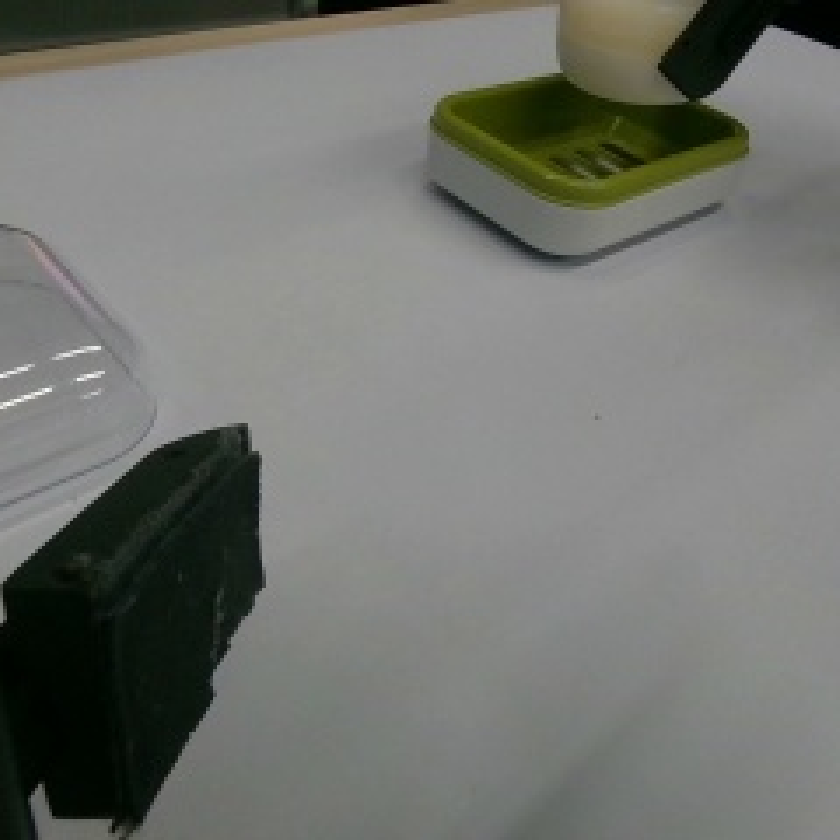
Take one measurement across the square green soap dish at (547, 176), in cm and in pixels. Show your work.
Real size ≈ 13.3 cm
Opposite edges: (431, 143), (724, 196)
Size in the image = √((724 - 431)² + (196 - 143)²) = 298 px
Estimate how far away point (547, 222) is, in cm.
29.4
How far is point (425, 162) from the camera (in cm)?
35.6
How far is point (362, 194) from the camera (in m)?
0.327
